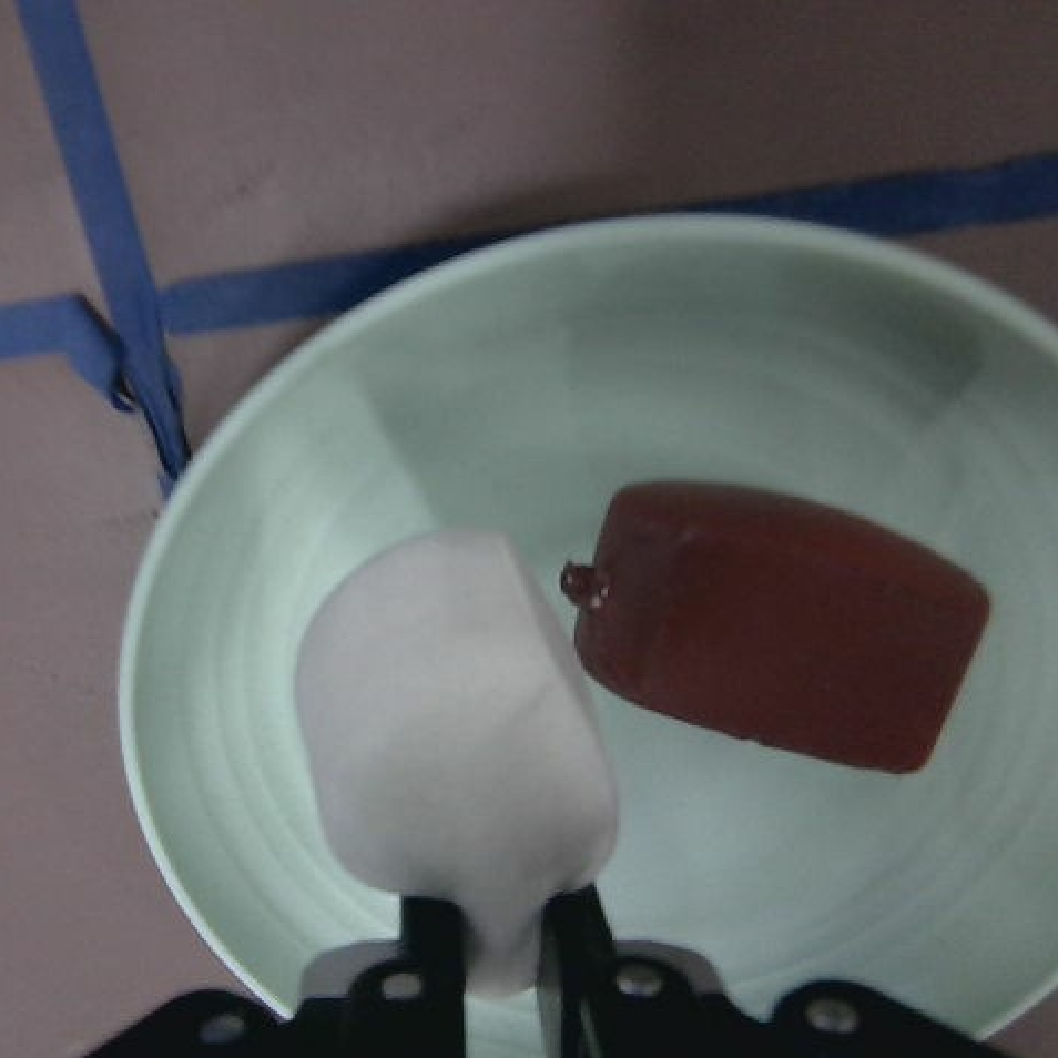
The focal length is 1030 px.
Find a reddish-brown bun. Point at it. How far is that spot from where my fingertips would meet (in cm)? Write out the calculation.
Where the fingertips would meet: pixel (489, 905), depth ≈ 16.0 cm
Reddish-brown bun: pixel (781, 626), depth ≈ 15.4 cm
Forward = object depth − fingertip depth = 15.4 − 16.0 = -0.6 cm
Right of the fingertips ≈ 4.3 cm
Down from the fingertips ≈ -4.4 cm
Distance = √(forward² + right² + down²) = √((-0.6)² + 4.3² + (-4.4)²) = 6.2 cm
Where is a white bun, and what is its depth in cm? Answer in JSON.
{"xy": [449, 753], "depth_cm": 14.4}
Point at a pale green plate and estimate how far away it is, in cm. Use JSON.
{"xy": [360, 513], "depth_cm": 19.6}
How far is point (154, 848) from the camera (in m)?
0.204
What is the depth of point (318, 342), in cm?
15.8
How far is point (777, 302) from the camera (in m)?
0.165
